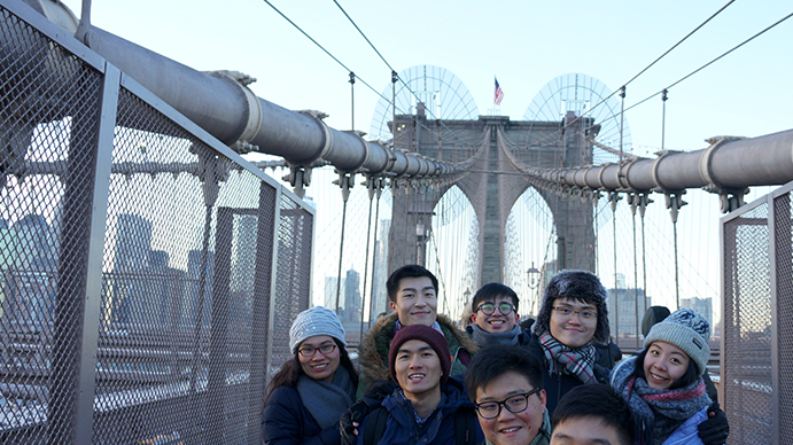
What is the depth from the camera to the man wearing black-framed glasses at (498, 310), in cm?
283.4
